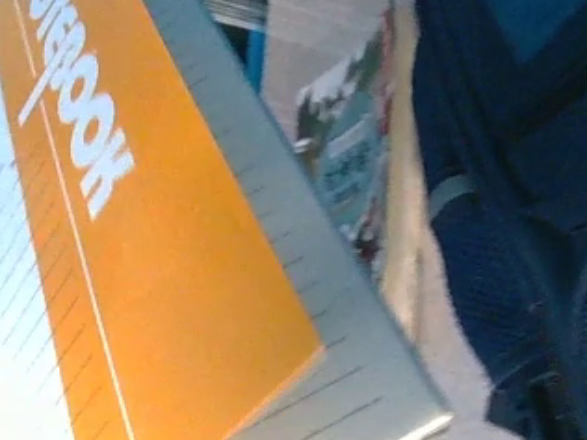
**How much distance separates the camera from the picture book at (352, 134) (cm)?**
51.7 cm

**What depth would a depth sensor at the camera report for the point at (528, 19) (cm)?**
25.5 cm

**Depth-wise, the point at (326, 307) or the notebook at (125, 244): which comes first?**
the point at (326, 307)

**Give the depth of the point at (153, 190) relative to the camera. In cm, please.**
15.4 cm

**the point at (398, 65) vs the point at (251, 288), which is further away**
the point at (398, 65)

